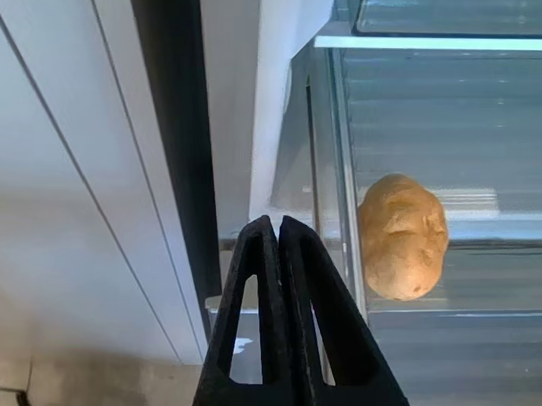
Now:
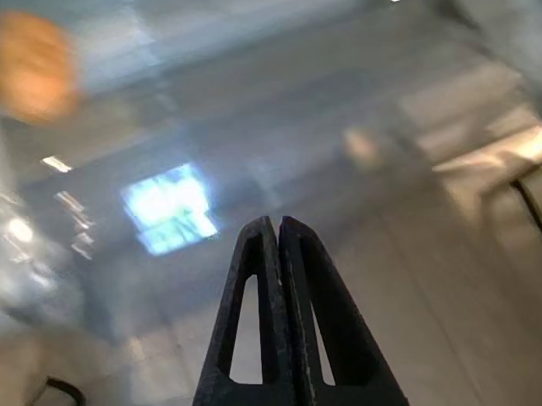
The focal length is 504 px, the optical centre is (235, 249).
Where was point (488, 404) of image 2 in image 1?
out of view
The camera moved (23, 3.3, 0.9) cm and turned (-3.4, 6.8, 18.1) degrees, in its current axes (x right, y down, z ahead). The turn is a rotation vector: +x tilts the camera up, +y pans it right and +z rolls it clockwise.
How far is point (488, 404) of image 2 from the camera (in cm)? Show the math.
In image 1: out of view, so can't triangulate
Depth ≈ 120.7 cm
